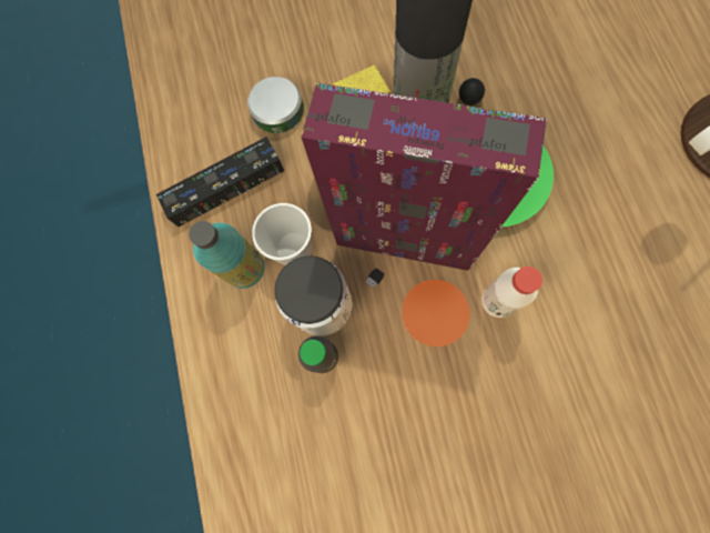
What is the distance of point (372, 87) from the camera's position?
0.691 meters

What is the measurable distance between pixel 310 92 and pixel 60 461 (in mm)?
1329

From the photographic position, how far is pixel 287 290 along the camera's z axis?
0.533 metres

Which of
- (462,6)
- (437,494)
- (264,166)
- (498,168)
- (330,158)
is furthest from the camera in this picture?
(264,166)

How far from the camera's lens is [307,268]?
538mm

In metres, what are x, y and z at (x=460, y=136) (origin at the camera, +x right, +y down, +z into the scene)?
(0.086, -0.106, 0.369)

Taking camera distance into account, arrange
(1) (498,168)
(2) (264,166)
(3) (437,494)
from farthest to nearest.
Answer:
(2) (264,166) → (3) (437,494) → (1) (498,168)

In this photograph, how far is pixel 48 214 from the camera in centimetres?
155.7

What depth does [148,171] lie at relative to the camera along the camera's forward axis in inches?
28.46

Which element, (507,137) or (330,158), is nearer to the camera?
(507,137)

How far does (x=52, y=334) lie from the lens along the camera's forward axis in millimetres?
1450

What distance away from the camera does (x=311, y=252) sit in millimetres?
667

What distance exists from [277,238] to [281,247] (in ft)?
0.048

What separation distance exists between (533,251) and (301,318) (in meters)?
0.353

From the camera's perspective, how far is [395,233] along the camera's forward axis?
56.3 cm

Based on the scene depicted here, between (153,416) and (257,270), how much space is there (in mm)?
974

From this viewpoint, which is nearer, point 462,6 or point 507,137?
point 507,137

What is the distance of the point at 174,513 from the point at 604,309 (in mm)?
1268

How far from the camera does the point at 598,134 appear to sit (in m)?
0.692

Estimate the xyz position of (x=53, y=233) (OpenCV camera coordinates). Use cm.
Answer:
(-102.1, -11.1, 153.8)

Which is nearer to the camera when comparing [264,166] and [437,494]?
[437,494]

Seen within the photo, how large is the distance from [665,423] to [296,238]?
0.553m

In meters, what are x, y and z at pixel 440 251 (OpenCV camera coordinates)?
(0.112, -0.020, 0.592)
